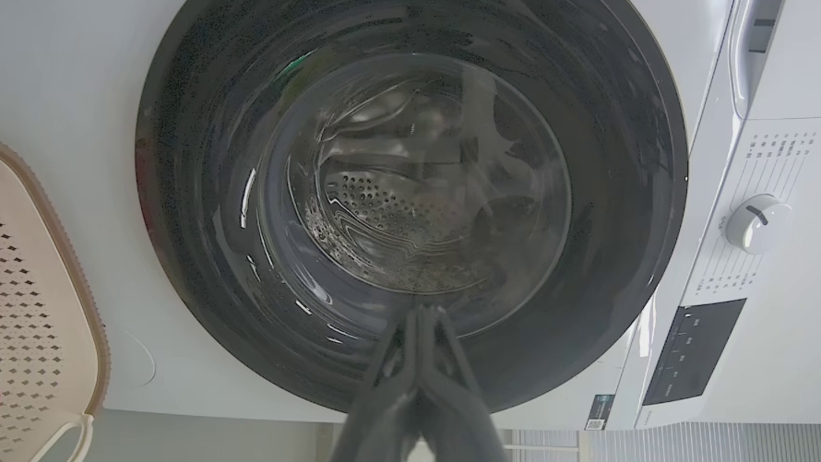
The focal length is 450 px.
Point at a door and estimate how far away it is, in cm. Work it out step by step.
Pixel: (208, 203)
Opposite edges: (139, 192), (685, 192)
Size in the image = 685 - 139 = 546 px
True size ~ 49.4 cm
Depth = focal length * true size / size in the image = 450 * 49.4 / 546 = 40.7 cm
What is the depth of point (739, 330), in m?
0.537
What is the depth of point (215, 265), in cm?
45.8
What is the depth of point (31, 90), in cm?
40.5
